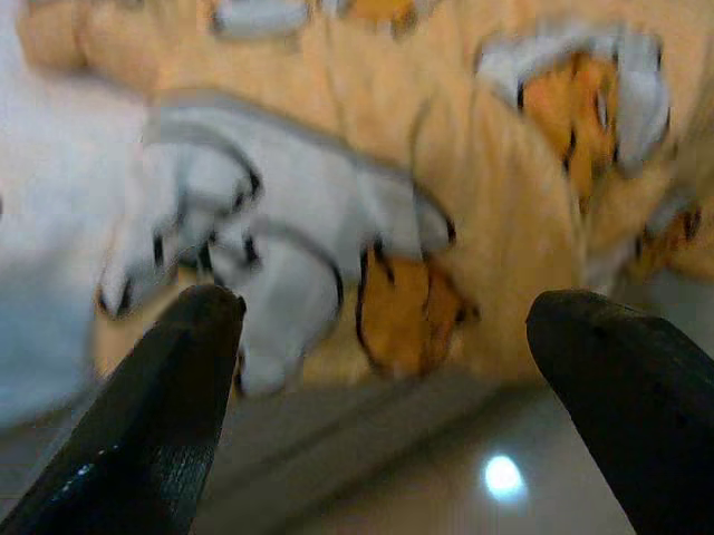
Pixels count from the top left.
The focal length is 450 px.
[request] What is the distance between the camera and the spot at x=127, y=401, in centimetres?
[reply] 6.0 cm
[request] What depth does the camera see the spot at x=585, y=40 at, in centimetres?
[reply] 43.2 cm
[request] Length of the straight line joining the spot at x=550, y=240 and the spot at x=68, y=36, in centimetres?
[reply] 40.4 cm
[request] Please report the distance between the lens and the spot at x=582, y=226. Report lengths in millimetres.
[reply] 394 mm
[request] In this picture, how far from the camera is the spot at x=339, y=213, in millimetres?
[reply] 315 mm
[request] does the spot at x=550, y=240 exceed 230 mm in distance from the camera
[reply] yes
